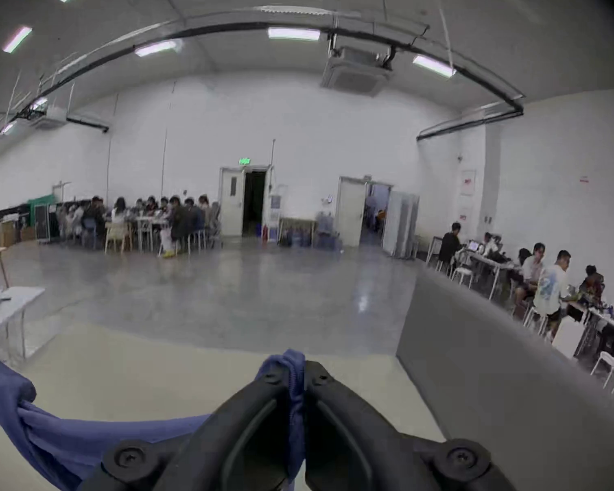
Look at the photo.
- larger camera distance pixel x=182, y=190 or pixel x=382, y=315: pixel x=182, y=190
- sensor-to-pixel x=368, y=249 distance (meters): 7.2
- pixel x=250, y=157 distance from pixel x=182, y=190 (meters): 2.3
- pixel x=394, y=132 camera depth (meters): 6.6
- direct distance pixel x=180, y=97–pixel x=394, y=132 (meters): 6.8
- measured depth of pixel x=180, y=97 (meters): 5.7
